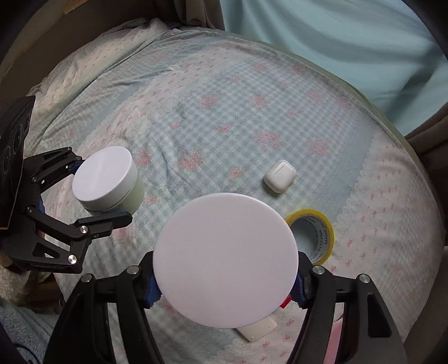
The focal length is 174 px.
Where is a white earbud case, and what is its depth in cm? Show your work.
Pixel: (280, 176)
Edges: (271, 167), (290, 185)
Size in pixels = sqrt((290 - 271)^2 + (185 - 167)^2) = 26 px
Actual size ≈ 4.1 cm
Distance = focal length * actual size / size in pixels = 174 * 4.1 / 26 = 27.4 cm
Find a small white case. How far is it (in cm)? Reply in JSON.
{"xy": [258, 332], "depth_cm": 19.6}
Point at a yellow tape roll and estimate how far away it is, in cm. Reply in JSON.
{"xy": [321, 238], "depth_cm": 22.2}
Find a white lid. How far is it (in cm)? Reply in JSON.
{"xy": [225, 257], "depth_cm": 6.8}
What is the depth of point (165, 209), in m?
0.285
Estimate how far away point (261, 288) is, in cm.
6.5
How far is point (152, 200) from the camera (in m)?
0.293
